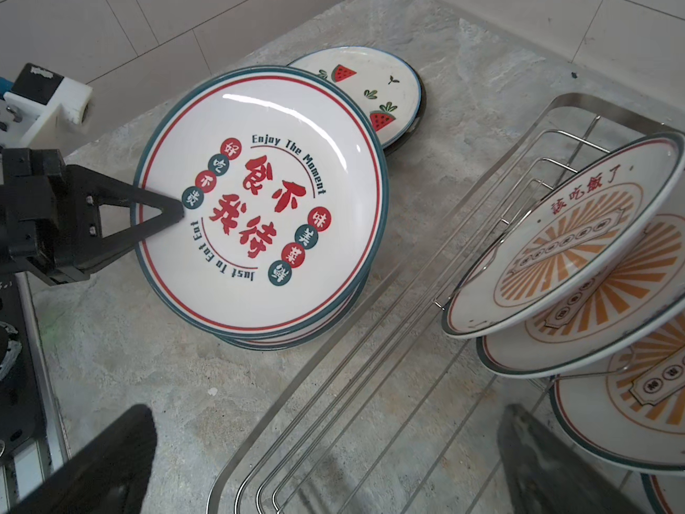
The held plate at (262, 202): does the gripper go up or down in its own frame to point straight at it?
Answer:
Move the gripper down.
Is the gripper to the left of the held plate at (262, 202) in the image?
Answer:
No
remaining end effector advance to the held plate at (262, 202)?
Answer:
Close to 20.0 cm.
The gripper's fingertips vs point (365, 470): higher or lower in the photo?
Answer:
The gripper's fingertips are higher in the photo.
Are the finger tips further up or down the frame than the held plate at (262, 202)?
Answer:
The finger tips are further down in the frame.
